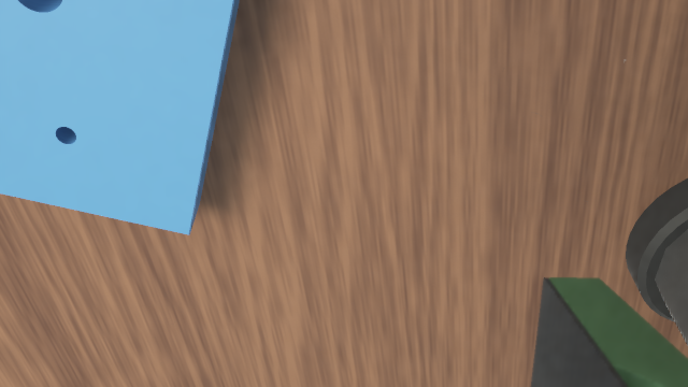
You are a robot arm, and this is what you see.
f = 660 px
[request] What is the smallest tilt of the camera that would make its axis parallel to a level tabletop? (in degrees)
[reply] 55 degrees
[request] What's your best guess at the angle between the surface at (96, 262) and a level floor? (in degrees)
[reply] 0 degrees
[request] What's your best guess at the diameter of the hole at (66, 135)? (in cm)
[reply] 0.8 centimetres
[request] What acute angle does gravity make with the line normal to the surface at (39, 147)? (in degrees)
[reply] 0 degrees
